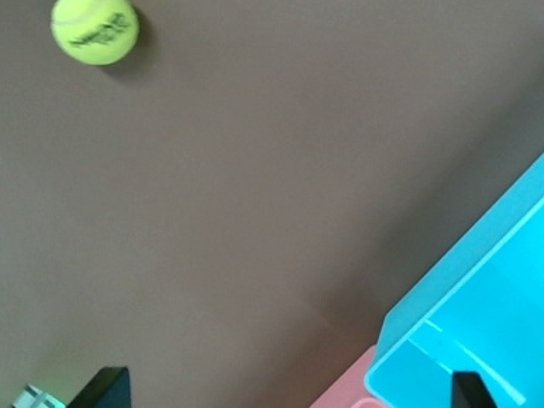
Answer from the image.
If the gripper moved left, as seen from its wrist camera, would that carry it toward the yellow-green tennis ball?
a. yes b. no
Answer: a
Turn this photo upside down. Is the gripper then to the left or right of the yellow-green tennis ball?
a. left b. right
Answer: a
